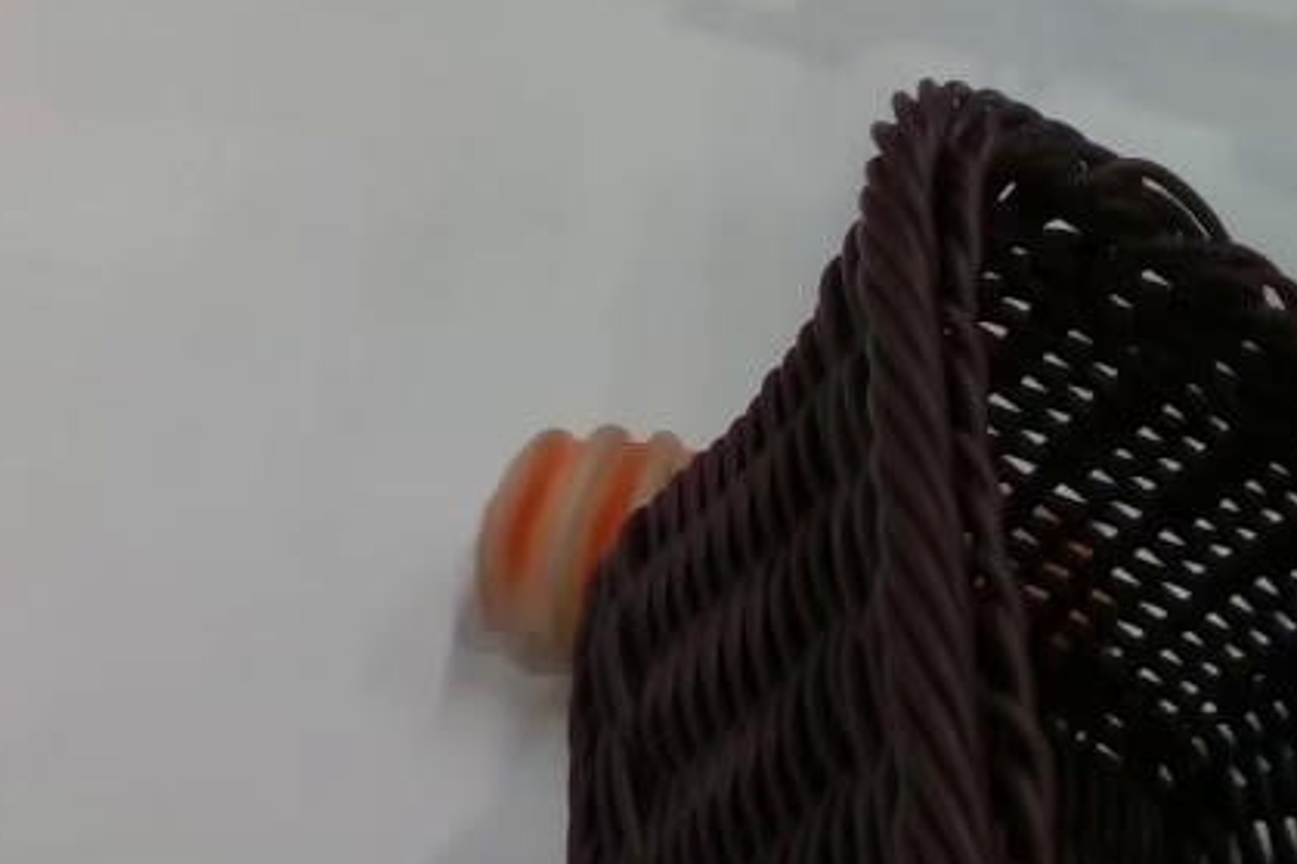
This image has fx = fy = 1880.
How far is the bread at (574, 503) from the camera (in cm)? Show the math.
Physical span ≈ 6.5 cm
Endpoints: (496, 634), (621, 427)
Span in pixels = √((621 - 496)² + (634 - 427)²) = 242 px
Depth = focal length × physical span / span in pixels = 1880 × 6.5 / 242 = 50.5 cm
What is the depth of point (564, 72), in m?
0.675
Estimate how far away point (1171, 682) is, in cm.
43.8
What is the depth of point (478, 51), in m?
0.692
